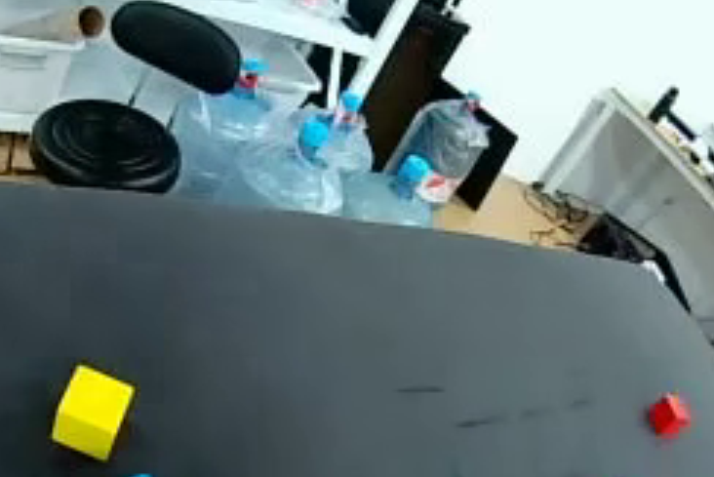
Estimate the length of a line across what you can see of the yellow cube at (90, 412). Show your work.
Real size ~ 3.9 cm
Edges: (77, 448), (106, 374)
Size in pixels = sqrt((106 - 77)**2 + (448 - 374)**2) = 79 px
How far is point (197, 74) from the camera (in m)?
1.154
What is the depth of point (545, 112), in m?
2.455
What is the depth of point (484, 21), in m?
2.083
